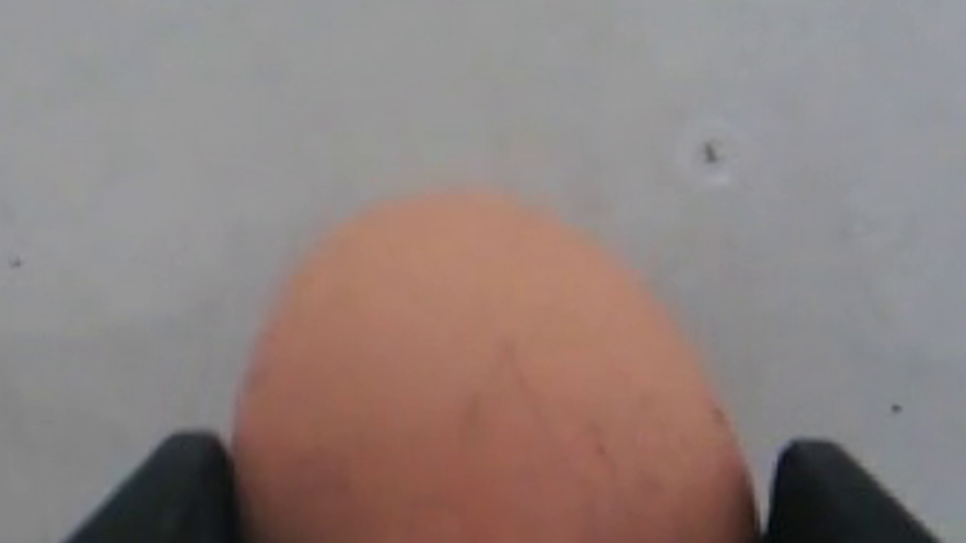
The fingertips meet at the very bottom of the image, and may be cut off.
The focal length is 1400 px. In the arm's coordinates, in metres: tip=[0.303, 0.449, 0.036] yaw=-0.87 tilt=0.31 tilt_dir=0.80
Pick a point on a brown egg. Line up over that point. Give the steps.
Brown egg: pixel (493, 538)
Spot straight below the gripper: (503, 538)
Offset right in the image ≈ 0.000 m
Offset up in the image ≈ 0.005 m
Image right, in the arm's axes = (cos(yaw), sin(yaw)) = (cos(-0.87), sin(-0.87)) = (0.645, -0.764)
Image up, in the arm's axes = (-sin(yaw), cos(yaw)) = (0.764, 0.645)
Move = offset right * image right + offset up * image up = 0.000 * (0.645, -0.764) + 0.005 * (0.764, 0.645) = (0.004, 0.003) m
New position = tip + move = (0.303, 0.449) + (0.004, 0.003) = (0.307, 0.452) m
Length of the move = sqrt(0.004^2 + 0.003^2) = 0.005 m
Lined up to begin with (within 0.02 m)? 0.005 < 0.02, so yes
